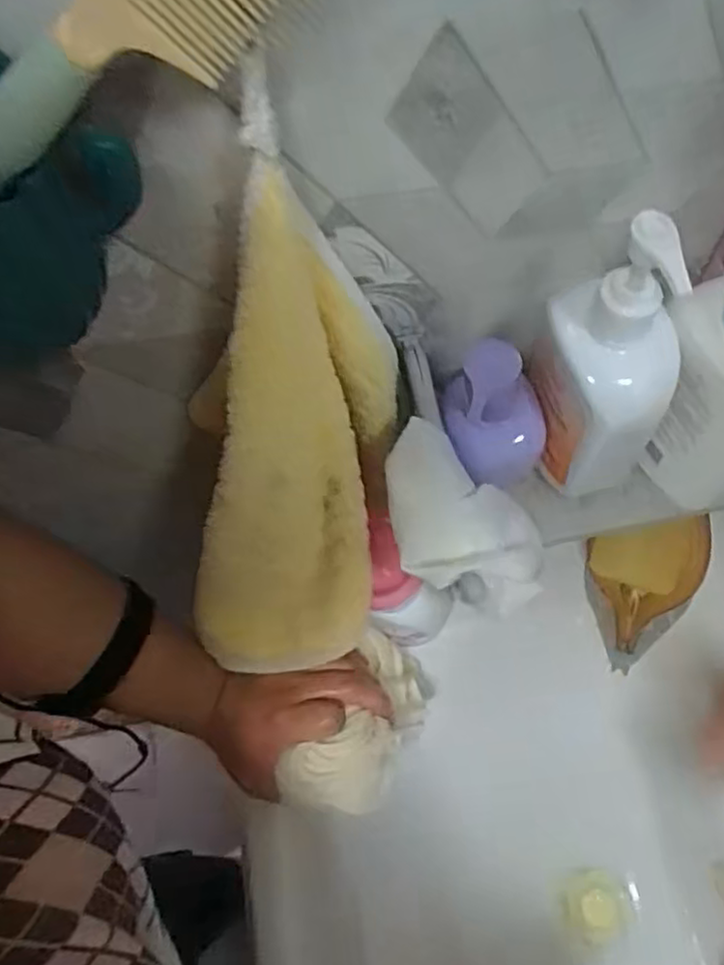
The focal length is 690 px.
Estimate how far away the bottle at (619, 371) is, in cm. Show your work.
Edges: (664, 213), (564, 495)
Actual span ≈ 15.5 cm
Span in the image = √((664 − 564)² + (495 − 213)²) = 299 px
Distance = focal length × actual span / span in the image = 690 × 15.5 / 299 = 35.8 cm
